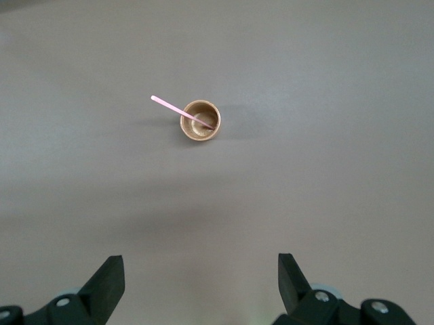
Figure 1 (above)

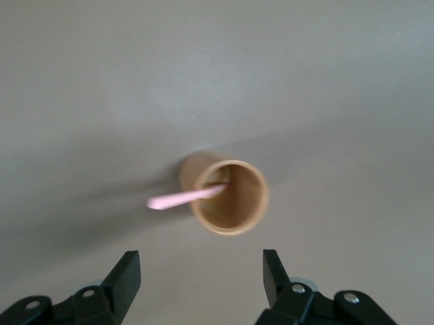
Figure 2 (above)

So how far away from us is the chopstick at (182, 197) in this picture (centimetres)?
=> 25.9 cm
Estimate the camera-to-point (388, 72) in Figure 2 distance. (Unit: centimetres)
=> 44.1 cm
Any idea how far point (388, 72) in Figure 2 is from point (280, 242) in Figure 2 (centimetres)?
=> 34.3 cm
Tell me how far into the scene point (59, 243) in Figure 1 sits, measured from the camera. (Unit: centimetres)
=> 70.1 cm
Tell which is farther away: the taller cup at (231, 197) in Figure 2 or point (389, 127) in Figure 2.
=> point (389, 127) in Figure 2
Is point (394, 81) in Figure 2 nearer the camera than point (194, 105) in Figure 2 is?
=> no
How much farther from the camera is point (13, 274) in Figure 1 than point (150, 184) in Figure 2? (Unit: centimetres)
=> 34.4 cm
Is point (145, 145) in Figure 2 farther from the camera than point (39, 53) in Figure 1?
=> no
